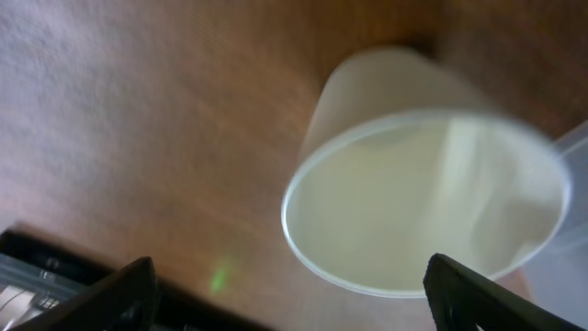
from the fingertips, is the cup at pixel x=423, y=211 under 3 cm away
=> no
